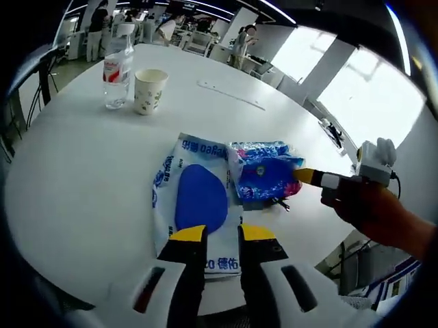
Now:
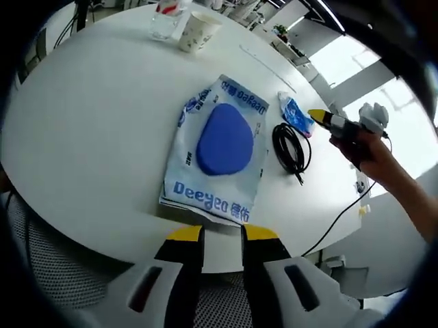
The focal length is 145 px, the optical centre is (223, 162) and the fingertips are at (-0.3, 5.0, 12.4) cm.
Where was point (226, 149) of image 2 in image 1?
[201, 212]
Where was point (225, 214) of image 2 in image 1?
[213, 270]
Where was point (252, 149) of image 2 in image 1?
[227, 201]
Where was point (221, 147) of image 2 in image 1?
[196, 212]
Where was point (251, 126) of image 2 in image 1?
[220, 177]
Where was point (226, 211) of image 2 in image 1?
[214, 267]
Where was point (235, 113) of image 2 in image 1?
[203, 171]
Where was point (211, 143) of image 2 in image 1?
[186, 212]
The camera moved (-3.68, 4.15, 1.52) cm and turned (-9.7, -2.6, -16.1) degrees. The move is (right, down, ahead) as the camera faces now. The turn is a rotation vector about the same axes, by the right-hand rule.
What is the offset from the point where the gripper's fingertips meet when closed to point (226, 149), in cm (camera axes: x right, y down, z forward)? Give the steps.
Match in image 1: (201, 212)
Lens distortion: too large to triangulate
Depth: about 17.4 cm
Right of the camera = (x - centre x) * depth / focal length = (226 - 223) * 17.4 / 145 = 0.4 cm
Down from the camera = (y - centre y) * depth / focal length = (149 - 162) * 17.4 / 145 = -1.6 cm
Offset = (right, down, depth) - fingertips = (0.4, -1.6, 17.4) - (-0.3, 5.0, 12.4) = (0.7, -6.6, 5.0) cm
Between the fingers? no
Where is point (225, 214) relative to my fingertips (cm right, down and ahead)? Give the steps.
Match in image 1: (213, 270)
Lens distortion: too large to triangulate
Depth: about 13.5 cm
Right of the camera: about 0.2 cm
Down from the camera: about 5.1 cm
Offset = (right, down, depth) - fingertips = (0.2, 5.1, 13.5) - (-0.3, 5.0, 12.4) = (0.5, 0.1, 1.1) cm
Between the fingers? maybe
